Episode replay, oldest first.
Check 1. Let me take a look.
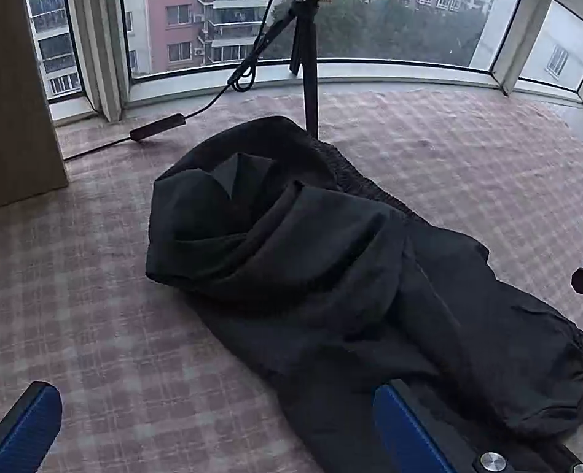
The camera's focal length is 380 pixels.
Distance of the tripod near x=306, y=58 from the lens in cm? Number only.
44.9

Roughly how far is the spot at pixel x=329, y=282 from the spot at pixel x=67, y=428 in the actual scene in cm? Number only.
24.0

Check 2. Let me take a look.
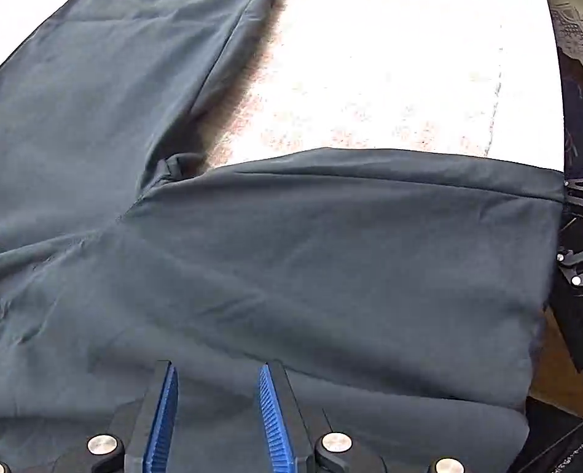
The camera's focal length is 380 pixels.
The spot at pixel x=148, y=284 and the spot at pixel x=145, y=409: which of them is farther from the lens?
spot at pixel x=148, y=284

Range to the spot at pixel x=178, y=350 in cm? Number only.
18.2

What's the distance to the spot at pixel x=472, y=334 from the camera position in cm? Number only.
17.9

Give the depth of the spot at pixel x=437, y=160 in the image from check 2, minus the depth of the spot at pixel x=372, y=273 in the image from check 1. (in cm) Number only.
-7.4

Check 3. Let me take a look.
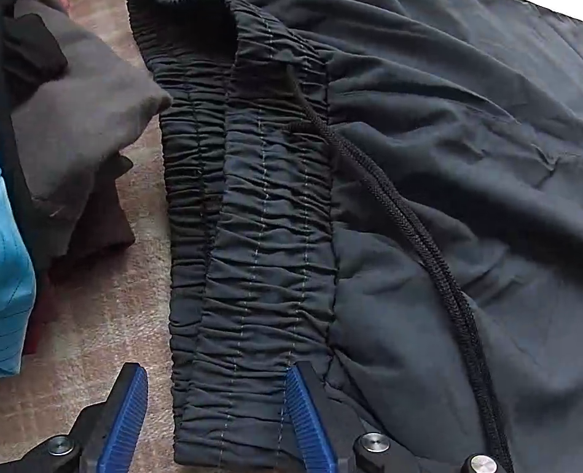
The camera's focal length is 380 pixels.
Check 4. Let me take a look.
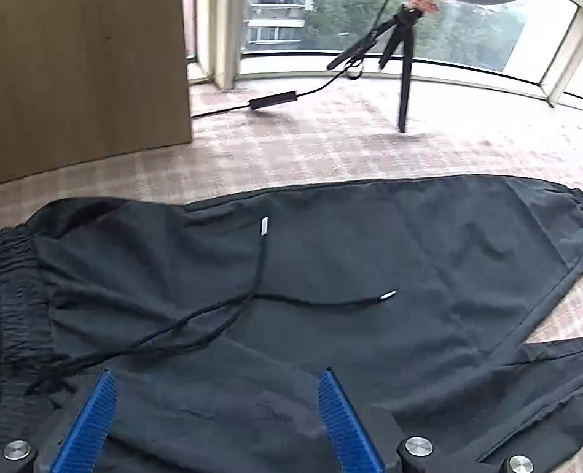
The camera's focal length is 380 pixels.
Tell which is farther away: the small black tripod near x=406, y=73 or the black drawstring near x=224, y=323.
small black tripod

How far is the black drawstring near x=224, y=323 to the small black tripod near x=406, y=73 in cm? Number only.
47.1

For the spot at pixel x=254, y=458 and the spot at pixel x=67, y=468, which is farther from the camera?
spot at pixel x=254, y=458

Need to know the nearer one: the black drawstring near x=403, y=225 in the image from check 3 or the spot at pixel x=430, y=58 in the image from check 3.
black drawstring near x=403, y=225 in the image from check 3

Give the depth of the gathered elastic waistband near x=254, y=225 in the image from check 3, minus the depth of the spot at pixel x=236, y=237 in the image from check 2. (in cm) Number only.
-4.7

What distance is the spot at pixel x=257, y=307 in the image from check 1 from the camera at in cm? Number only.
30.1

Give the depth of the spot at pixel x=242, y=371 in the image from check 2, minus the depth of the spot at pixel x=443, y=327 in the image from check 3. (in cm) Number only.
3.2

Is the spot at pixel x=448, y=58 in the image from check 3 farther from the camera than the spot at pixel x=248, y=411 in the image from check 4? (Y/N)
N

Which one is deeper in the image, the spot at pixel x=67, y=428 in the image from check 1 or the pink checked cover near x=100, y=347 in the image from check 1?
pink checked cover near x=100, y=347 in the image from check 1

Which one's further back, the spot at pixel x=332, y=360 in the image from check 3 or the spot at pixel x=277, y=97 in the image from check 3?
spot at pixel x=277, y=97 in the image from check 3

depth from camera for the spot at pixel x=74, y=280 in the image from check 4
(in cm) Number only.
29.9

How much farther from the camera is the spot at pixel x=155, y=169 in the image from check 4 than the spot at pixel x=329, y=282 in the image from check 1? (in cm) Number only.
16.4

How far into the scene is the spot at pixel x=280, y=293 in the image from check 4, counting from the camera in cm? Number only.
35.3

